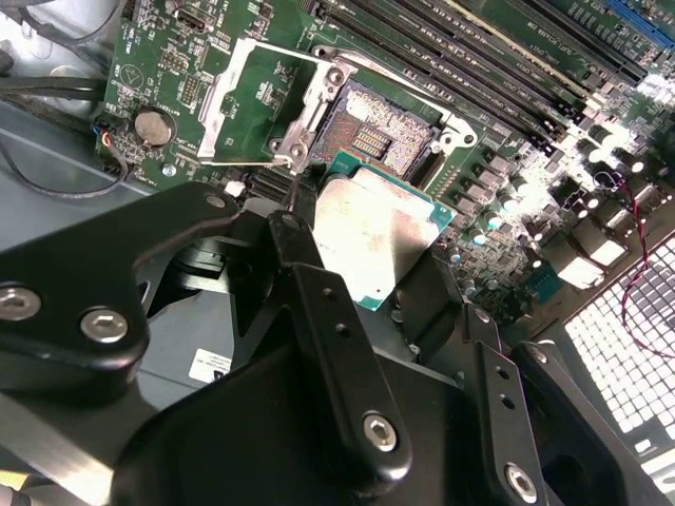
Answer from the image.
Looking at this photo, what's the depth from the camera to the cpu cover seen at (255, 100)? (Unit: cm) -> Roughly 22.8 centimeters.
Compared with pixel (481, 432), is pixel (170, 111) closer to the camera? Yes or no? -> No
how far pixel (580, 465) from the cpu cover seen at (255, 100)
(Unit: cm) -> Straight line: 21.3 centimeters.
